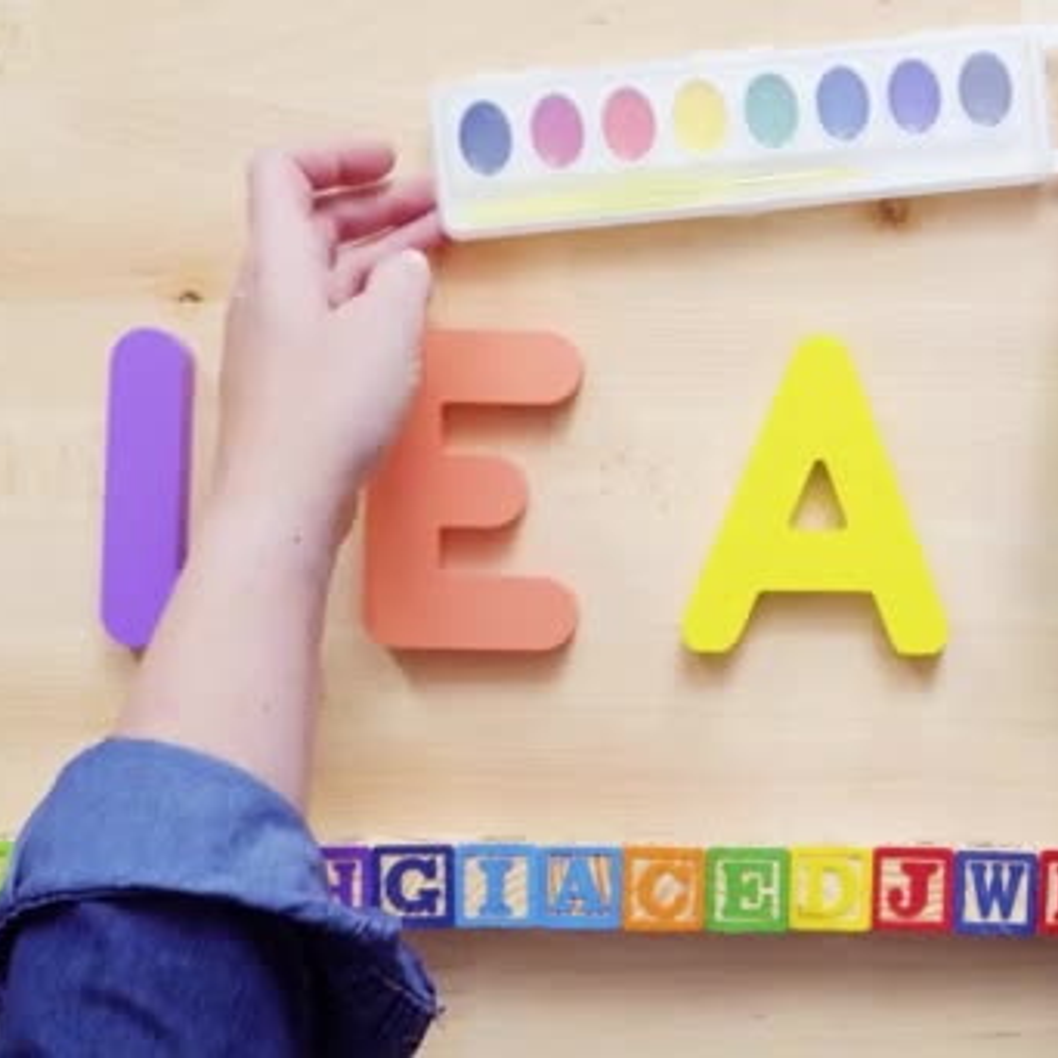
Prompt: So how far away from us is the foam letter at pixel (143, 481) in this picture? Answer in cm. Round it. Write numbers in words.
Response: Eighty-one centimetres.

Prompt: For this image, determine the depth of the paint set lid. Answer in cm. Round it. Write numbers in words.
Response: Eighty-one centimetres.

Prompt: Please determine how far apart the paint set lid at pixel (759, 131) and the foam letter at pixel (143, 481) are. Answer in cm. Round it. Write numbers in words.
Response: Twenty-four centimetres.

Prompt: real length of the foam letter at pixel (143, 481)? Answer in cm. Round it. Write numbers in words.
Response: Eleven centimetres.

